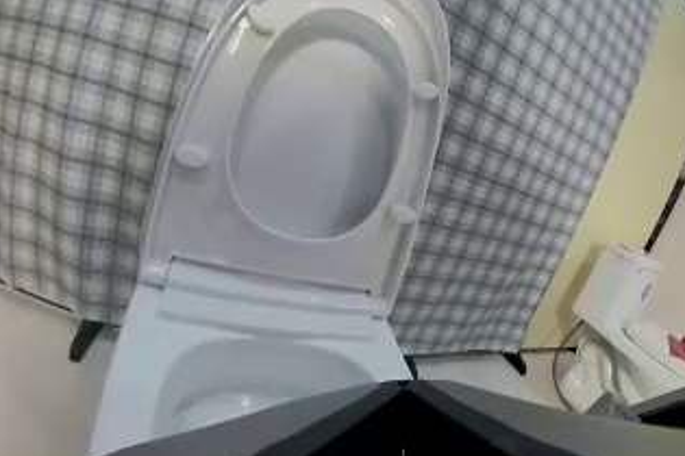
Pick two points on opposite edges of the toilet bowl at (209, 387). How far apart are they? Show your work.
Physical size ≈ 37.1 cm
Edge pixels: (154, 180), (412, 244)
Size in pixels = √((412 − 154)² + (244 − 180)²) = 266 px
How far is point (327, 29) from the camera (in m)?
0.441
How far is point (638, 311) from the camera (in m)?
1.073
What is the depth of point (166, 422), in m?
0.263
